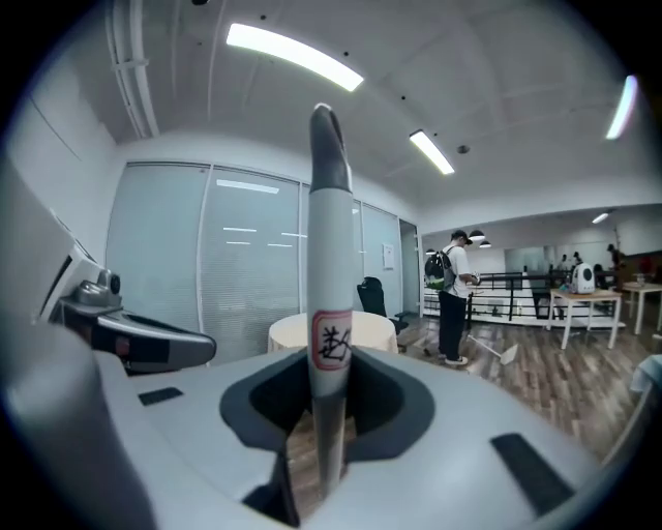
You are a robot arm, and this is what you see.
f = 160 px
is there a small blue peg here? no
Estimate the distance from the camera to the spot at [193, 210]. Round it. approx. 126 centimeters
